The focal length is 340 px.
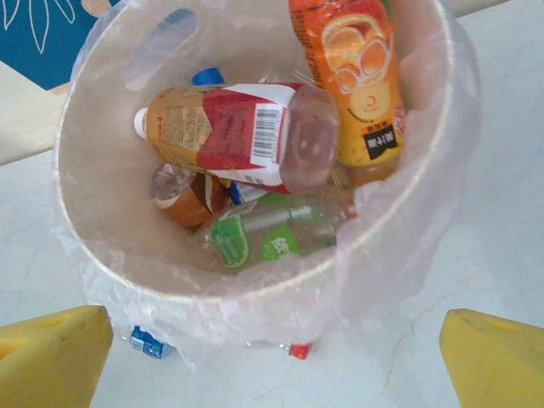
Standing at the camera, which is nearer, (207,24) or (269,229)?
(269,229)

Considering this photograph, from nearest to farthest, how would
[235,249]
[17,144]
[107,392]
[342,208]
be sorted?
[342,208] → [235,249] → [107,392] → [17,144]

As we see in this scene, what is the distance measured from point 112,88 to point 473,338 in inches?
11.58

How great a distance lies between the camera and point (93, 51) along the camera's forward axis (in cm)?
25.5

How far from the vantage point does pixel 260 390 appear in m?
0.422

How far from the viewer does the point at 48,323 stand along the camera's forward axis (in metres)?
0.079

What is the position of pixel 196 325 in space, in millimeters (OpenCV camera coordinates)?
(-37, 61, 166)

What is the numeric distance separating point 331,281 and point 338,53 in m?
0.138

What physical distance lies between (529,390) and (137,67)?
0.316 metres

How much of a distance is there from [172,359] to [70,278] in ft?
0.821

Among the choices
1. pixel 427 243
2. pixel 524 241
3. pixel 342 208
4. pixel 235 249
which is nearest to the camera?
pixel 427 243

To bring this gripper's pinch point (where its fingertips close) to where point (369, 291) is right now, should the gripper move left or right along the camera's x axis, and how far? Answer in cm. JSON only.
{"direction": "right", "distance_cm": 4.4}

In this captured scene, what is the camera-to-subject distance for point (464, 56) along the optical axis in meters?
0.160

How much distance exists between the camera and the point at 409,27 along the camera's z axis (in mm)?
194

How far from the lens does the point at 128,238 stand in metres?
0.248

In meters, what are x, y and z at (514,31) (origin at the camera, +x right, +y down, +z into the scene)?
(0.339, -0.238, 0.459)

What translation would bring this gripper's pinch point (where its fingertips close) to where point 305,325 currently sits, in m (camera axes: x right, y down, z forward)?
(0.015, 0.023, 0.060)

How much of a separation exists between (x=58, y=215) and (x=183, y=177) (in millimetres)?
110

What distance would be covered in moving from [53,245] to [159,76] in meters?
0.470

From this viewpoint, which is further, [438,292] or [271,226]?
[438,292]

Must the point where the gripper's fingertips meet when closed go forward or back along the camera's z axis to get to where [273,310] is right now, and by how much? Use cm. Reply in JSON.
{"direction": "forward", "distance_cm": 5.8}

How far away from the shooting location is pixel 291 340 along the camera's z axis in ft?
0.518

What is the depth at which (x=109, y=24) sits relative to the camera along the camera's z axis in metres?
0.257

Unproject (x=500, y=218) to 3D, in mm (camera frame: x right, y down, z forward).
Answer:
(275, 18, 395)

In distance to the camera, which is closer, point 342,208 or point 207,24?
point 342,208

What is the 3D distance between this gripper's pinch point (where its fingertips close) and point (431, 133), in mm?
113

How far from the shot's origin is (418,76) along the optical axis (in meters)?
0.182
